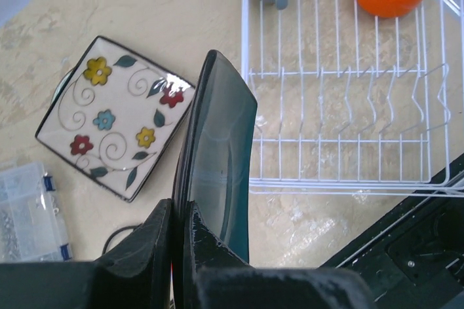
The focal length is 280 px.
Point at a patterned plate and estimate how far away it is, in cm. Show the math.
Position in the image: (116, 111)
Opposite edges: (81, 171), (148, 60)
Size in pixels = sqrt((148 - 81)^2 + (171 - 60)^2) = 130 px
Physical size ≈ 21.2 cm
Distance = focal length * physical size / size in pixels = 280 * 21.2 / 130 = 45.7 cm
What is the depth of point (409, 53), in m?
0.46
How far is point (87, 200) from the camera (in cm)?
49.9
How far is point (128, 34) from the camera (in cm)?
51.5
